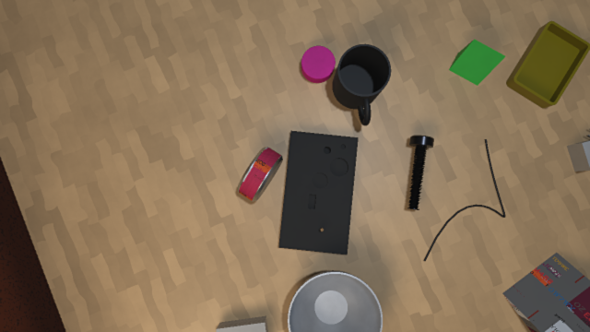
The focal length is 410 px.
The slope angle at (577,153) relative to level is 90°.
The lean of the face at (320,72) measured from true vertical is 89°.
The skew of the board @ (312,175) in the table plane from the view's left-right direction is 84°.
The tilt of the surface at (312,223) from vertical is 90°.
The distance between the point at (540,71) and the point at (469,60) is 0.13 m.
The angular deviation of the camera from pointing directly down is 4°.
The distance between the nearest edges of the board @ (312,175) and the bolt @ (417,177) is 0.08 m.
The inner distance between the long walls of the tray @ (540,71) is 0.07 m.
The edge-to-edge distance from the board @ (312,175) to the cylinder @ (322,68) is 0.09 m.
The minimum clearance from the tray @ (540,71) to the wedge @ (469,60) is 0.04 m.
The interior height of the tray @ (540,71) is 0.02 m.
